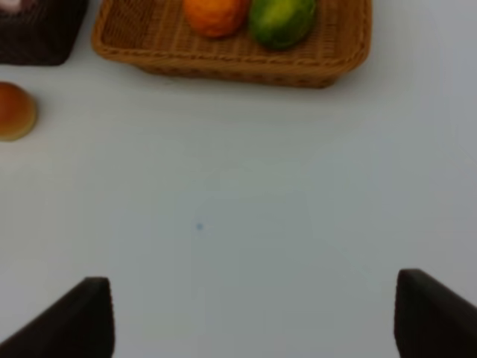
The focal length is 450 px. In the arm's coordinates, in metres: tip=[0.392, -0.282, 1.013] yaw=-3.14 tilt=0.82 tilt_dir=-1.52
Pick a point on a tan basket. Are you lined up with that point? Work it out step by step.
Tan basket: pixel (232, 60)
Where the gripper would land, going straight down: below the image
Offset right in the image ≈ -0.022 m
Offset up in the image ≈ 0.274 m
Image right, in the arm's axes = (cos(yaw), sin(yaw)) = (cos(-3.14), sin(-3.14)) = (-1.000, -0.002)
Image up, in the arm's axes = (-sin(yaw), cos(yaw)) = (0.002, -1.000)
Move = offset right × image right + offset up × image up = -0.022 × (-1.000, -0.002) + 0.274 × (0.002, -1.000) = (0.023, -0.274) m
Target = tip + move = (0.392, -0.282) + (0.023, -0.274) = (0.415, -0.556) m
Distance to move = √(0.023² + (-0.274)²) = 0.275 m
Lined up (within 0.02 m)? 0.275 ≥ 0.02, so no
